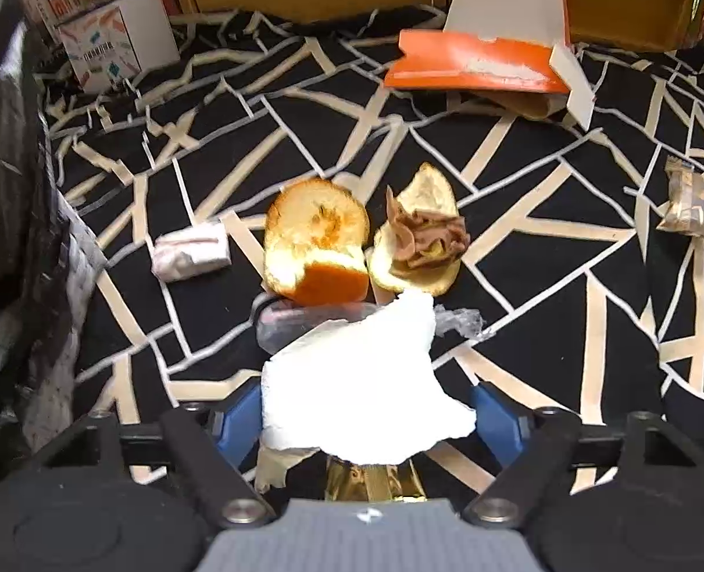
* **the black patterned cloth at column 579, row 272 vs pixel column 649, row 37 closest:** the black patterned cloth at column 579, row 272
* **the torn orange box at column 481, row 63 vs the snack packet at column 687, row 203 closest:** the snack packet
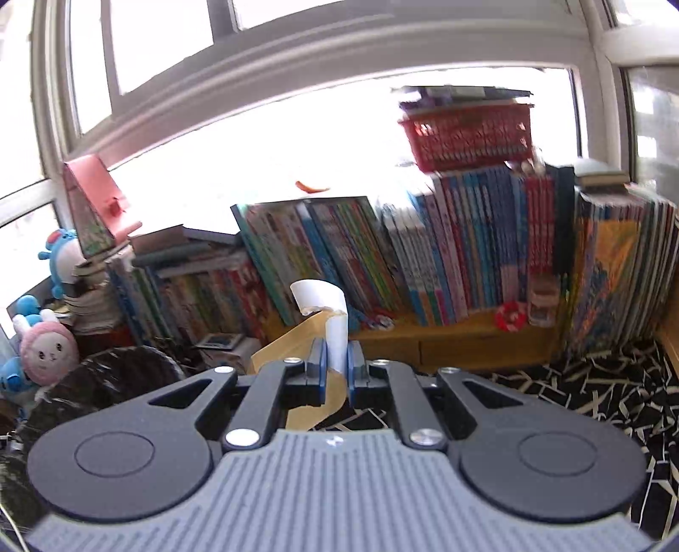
* **the red basket at column 467, row 136 vs pixel column 137, row 265 closest:** the red basket at column 467, row 136
* **the black-bagged trash bin at column 127, row 365 vs pixel column 418, row 99 closest:** the black-bagged trash bin at column 127, row 365
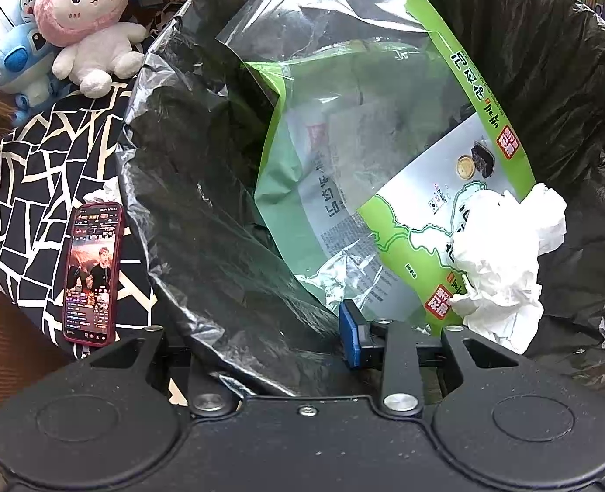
* **the black trash bag at column 572, row 84 vs pixel column 36, row 171 closest:** the black trash bag at column 572, row 84
* **the phone at column 91, row 274 vs pixel column 74, row 152 closest:** the phone at column 91, row 274
